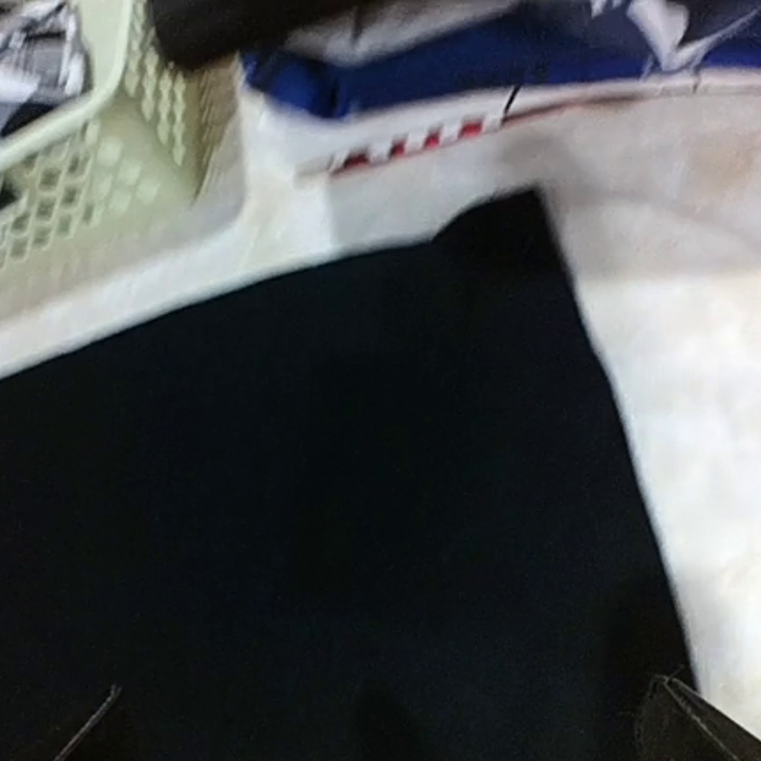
Q: Suppose you trimmed away the left half of the picture. Would most of the white basket at (x=122, y=175) remain?
A: no
Q: When the white basket at (x=122, y=175) is dragged toward the photo's centre, which side of it trails, right or left?
A: left
